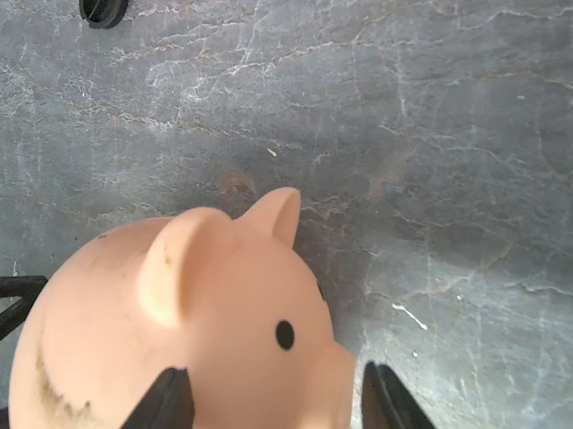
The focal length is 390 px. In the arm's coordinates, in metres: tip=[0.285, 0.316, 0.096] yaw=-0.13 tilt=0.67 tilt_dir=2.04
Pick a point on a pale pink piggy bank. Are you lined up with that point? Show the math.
Pale pink piggy bank: at (179, 308)
Going straight down, the gripper lands at: (306, 354)
Offset right in the picture ≈ -0.026 m
Offset up in the picture ≈ 0.016 m
Picture right, in the arm's axes = (cos(yaw), sin(yaw)) = (cos(-0.13), sin(-0.13)) = (0.992, -0.130)
Picture up, in the arm's axes = (-sin(yaw), cos(yaw)) = (0.130, 0.992)
Move = offset right × picture right + offset up × picture up = -0.026 × (0.992, -0.130) + 0.016 × (0.130, 0.992) = (-0.024, 0.019) m
Target = tip + move = (0.285, 0.316) + (-0.024, 0.019) = (0.261, 0.335) m
Length of the move = √((-0.024)² + 0.019²) = 0.031 m
Lined up (within 0.02 m)? 0.031 ≥ 0.02, so no
